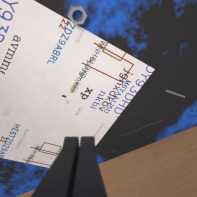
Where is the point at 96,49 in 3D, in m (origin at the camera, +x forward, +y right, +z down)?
(0.243, -0.002, -0.054)

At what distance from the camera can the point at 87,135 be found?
314 mm

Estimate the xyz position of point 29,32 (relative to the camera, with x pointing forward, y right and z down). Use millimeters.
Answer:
(218, -68, -65)

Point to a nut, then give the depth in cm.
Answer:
[79,20], 21.6 cm

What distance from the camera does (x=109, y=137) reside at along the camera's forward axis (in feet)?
1.069

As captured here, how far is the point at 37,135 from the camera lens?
0.968ft

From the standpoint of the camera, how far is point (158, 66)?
272 millimetres

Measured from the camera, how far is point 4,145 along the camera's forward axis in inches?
11.54

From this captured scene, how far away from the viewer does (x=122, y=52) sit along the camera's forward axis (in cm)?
25.1

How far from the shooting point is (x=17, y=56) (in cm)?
22.9

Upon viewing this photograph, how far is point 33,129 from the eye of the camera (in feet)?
0.945

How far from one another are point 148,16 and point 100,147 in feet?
0.649

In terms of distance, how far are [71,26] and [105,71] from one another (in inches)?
2.59
